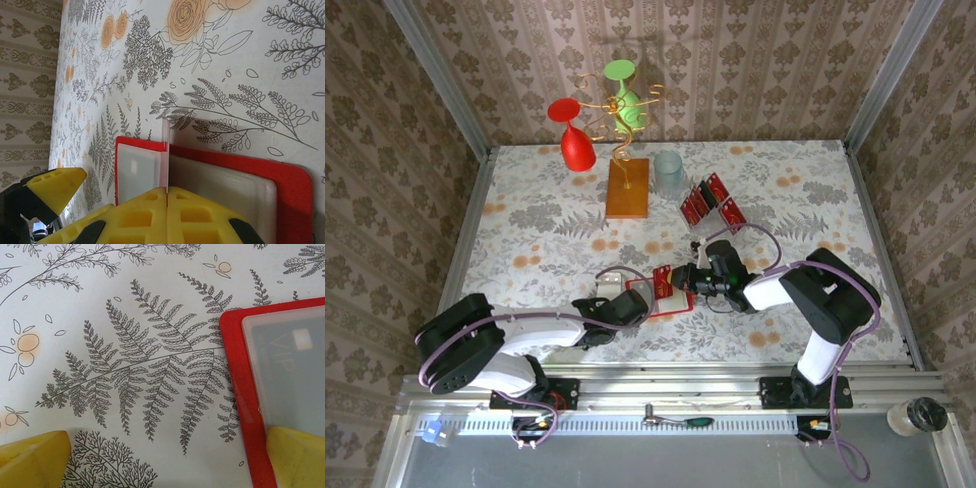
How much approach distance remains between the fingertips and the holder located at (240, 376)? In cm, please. Approximately 2.1 centimetres.
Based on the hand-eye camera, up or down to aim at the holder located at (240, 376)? Up.
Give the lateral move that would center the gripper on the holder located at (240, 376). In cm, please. 3.8 centimetres to the right.
